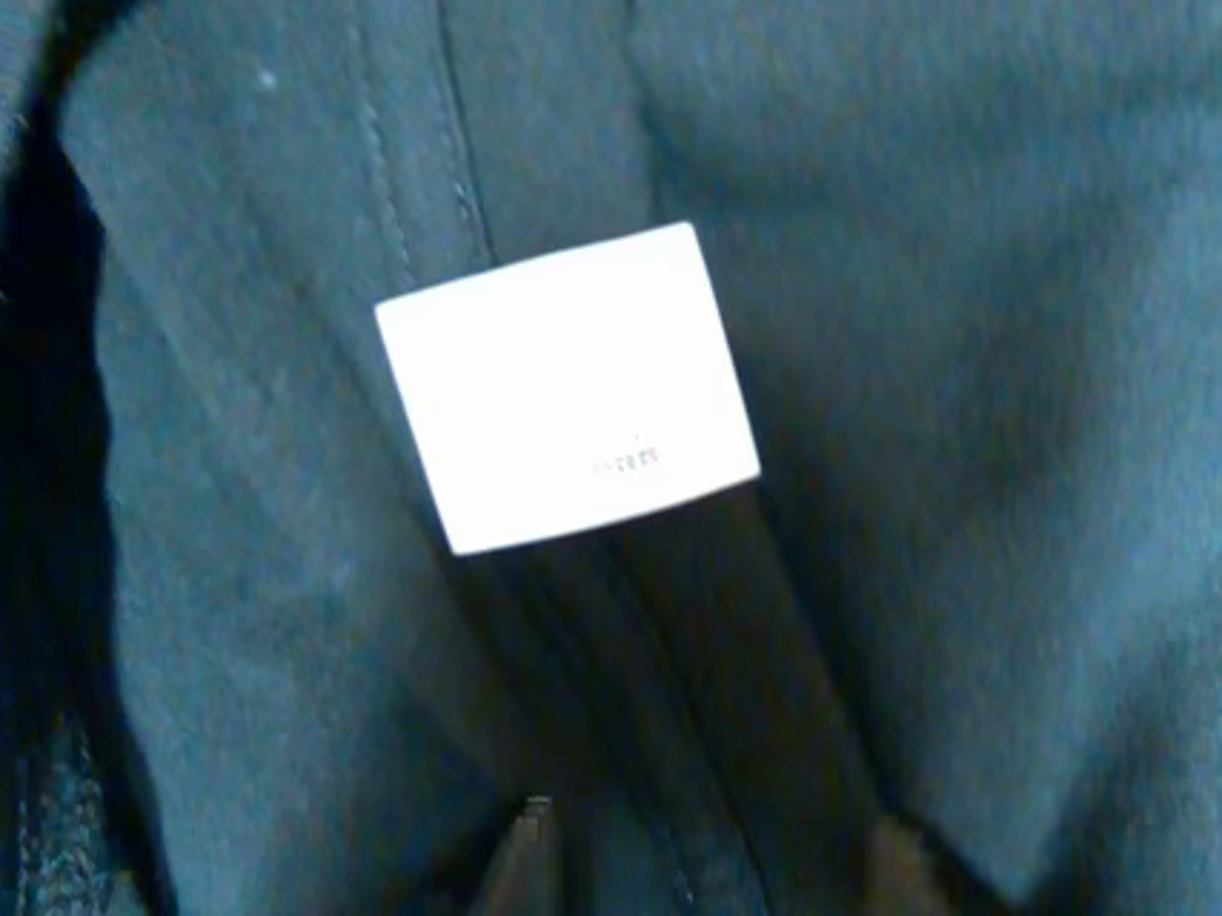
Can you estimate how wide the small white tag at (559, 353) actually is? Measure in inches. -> 1.4 inches.
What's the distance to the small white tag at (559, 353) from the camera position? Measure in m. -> 0.097 meters.
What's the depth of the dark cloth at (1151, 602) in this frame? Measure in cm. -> 9.6 centimeters.
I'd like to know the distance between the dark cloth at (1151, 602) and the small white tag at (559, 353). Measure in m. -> 0.067 meters.
